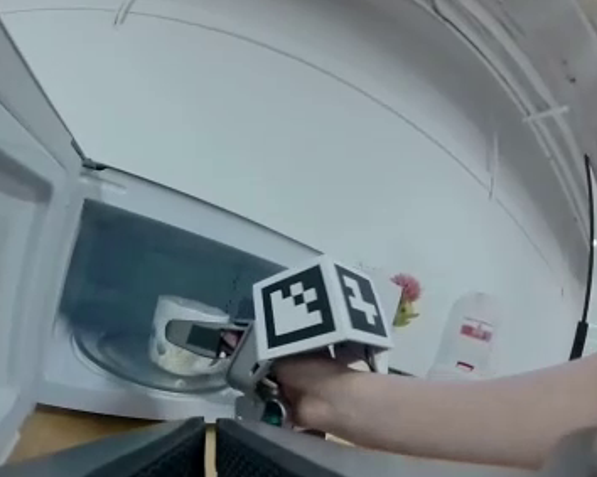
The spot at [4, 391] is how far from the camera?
About 7.7 cm.

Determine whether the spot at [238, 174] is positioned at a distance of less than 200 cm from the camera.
Yep.

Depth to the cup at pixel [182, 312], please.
About 24.8 cm.

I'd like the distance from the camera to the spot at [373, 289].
About 21.7 cm.

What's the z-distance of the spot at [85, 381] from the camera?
About 16.1 cm.

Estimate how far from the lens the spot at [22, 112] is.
About 6.8 cm.

